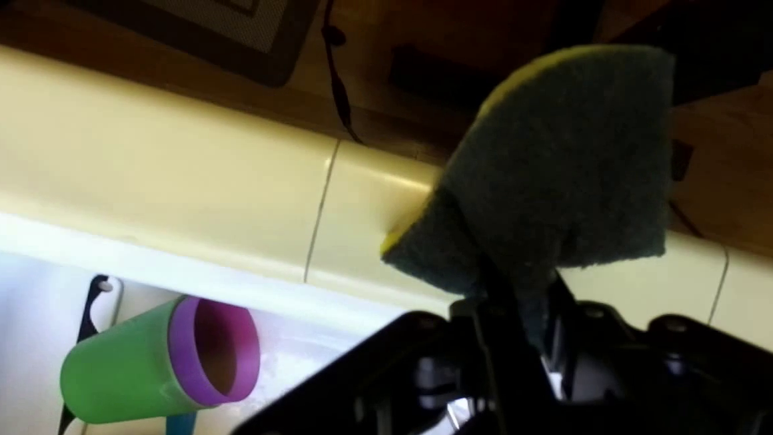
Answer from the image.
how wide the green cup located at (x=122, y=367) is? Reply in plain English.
It measures about 0.069 meters.
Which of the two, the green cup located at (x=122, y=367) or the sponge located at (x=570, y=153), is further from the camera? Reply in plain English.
The green cup is farther.
